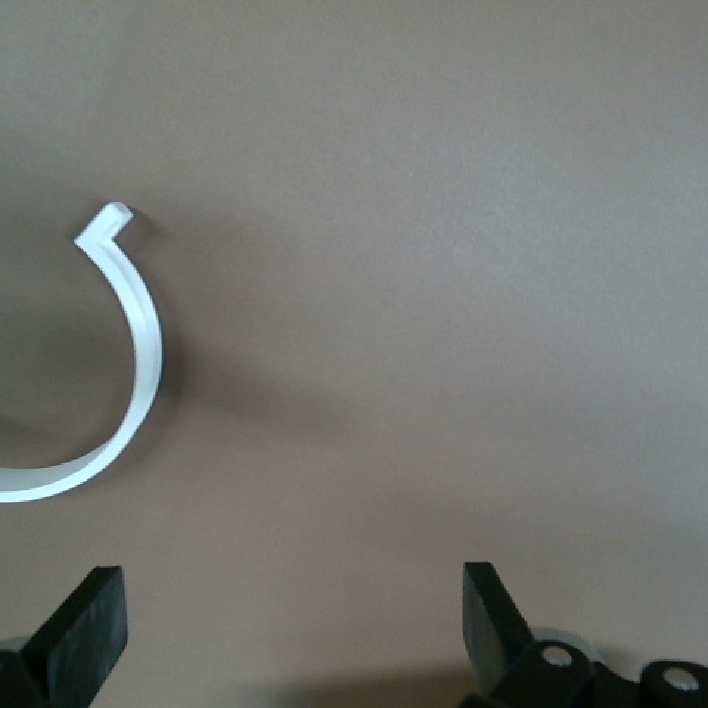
<question>Camera distance of the white curved strip at 89,466?
A. 0.171m
B. 0.303m</question>
<answer>B</answer>
<question>does the gripper need to shift left to line up with the white curved strip at 89,466
A. No
B. Yes</question>
<answer>B</answer>
